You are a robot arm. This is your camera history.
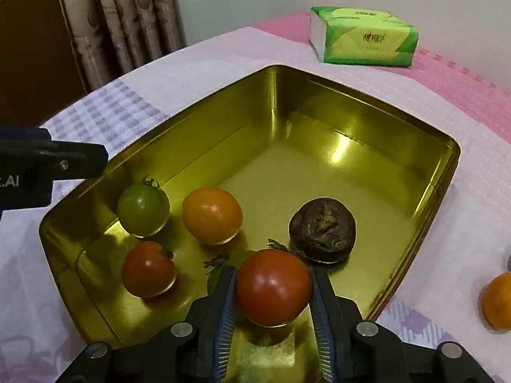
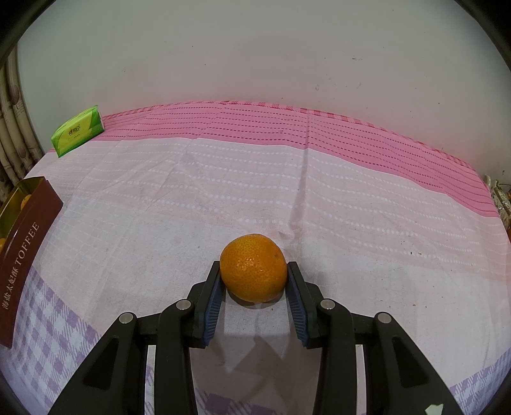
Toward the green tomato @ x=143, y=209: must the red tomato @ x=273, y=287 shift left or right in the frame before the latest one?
left
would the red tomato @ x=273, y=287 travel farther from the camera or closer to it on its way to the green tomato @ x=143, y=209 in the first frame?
farther
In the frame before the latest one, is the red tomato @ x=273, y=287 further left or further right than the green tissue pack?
left
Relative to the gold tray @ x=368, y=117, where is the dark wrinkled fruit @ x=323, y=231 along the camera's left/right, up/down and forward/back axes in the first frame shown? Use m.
left: 0.048, down: 0.083 and back: 0.055
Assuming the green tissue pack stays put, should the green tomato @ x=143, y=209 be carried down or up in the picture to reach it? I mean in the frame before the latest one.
up
